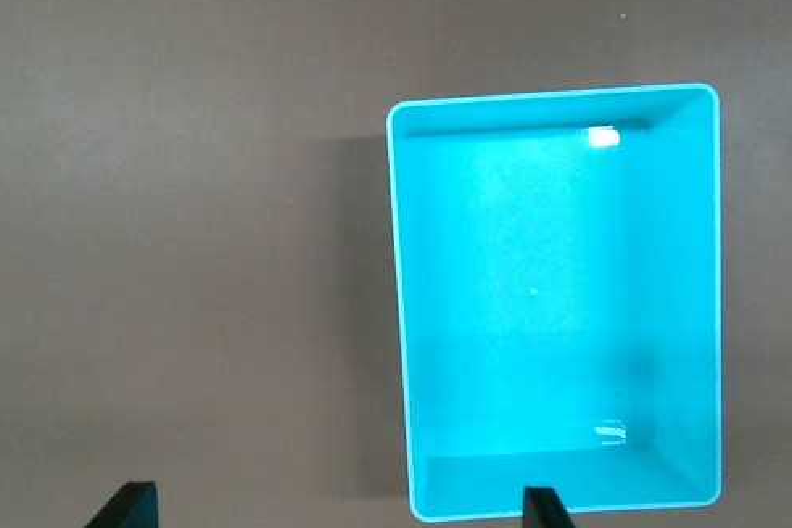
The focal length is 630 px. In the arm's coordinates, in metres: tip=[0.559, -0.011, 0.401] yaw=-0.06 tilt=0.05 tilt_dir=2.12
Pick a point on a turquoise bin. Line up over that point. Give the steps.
Turquoise bin: at (556, 214)
Where the gripper would land: (383, 307)
Offset right in the picture ≈ 0.152 m
Offset up in the picture ≈ 0.082 m
Picture right, in the arm's axes = (cos(yaw), sin(yaw)) = (cos(-0.06), sin(-0.06)) = (0.998, -0.060)
Picture up, in the arm's axes = (-sin(yaw), cos(yaw)) = (0.060, 0.998)
Move = offset right * picture right + offset up * picture up = 0.152 * (0.998, -0.060) + 0.082 * (0.060, 0.998) = (0.157, 0.073) m
Goal = tip + move = (0.559, -0.011) + (0.157, 0.073) = (0.716, 0.062) m
Distance to move = sqrt(0.157^2 + 0.073^2) = 0.173 m
Lined up already (within 0.02 m)? 0.173 >= 0.02, so no
